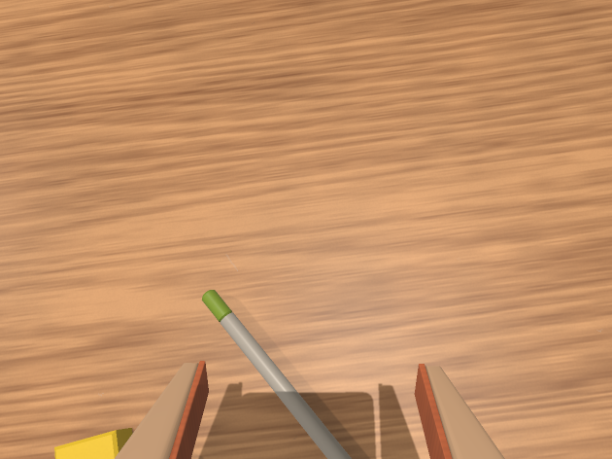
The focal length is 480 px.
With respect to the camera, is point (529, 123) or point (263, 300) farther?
point (529, 123)

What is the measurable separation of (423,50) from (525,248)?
116 mm

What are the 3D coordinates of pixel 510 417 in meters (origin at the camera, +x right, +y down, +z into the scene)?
(0.082, 0.075, 0.190)

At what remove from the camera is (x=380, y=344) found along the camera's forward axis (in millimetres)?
202

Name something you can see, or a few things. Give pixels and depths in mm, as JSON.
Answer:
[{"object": "pen", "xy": [276, 379], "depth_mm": 193}]

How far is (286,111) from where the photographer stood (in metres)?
0.24

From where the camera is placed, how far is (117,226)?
0.23 m

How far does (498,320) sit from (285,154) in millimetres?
124

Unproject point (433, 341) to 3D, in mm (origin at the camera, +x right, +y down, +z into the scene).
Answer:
(54, 48, 201)

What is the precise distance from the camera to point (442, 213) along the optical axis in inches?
8.65

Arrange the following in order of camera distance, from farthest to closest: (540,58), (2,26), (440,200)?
(2,26), (540,58), (440,200)

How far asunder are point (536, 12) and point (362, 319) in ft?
0.62

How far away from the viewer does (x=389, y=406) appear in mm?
194

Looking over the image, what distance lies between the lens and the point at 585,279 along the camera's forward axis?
8.10 inches

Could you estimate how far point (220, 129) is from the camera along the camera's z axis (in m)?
0.24

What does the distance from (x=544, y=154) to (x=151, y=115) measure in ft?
0.65

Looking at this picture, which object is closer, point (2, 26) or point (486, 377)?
point (486, 377)

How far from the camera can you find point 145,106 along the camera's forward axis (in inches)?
9.84
